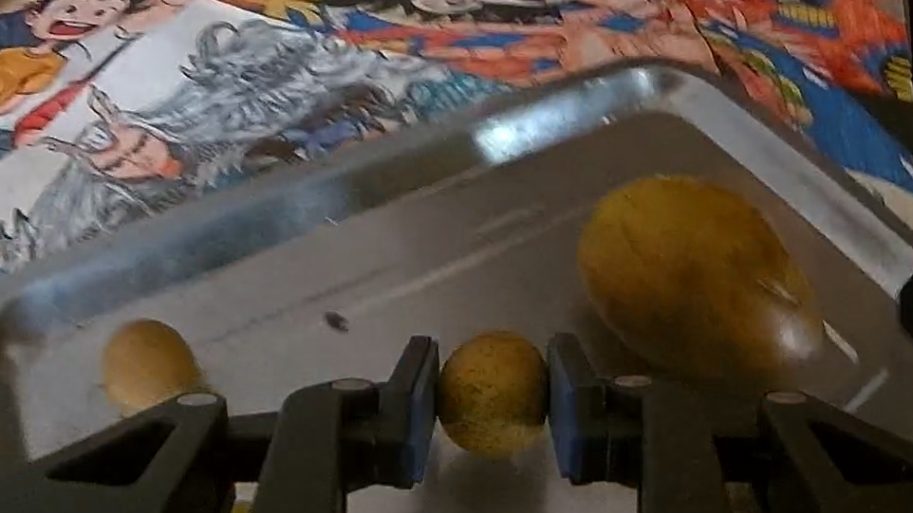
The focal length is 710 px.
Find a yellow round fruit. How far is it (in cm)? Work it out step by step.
Location: (493, 387)
Edges: (493, 332), (493, 459)
Size in pixels = 459 - 332 = 127 px
Physical size ≈ 2.7 cm
Depth = focal length * physical size / size in pixels = 710 * 2.7 / 127 = 15.1 cm
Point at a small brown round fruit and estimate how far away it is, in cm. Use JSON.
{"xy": [150, 365], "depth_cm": 16.3}
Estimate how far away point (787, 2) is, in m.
0.38
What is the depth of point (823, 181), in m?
0.24
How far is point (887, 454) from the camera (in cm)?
7.4
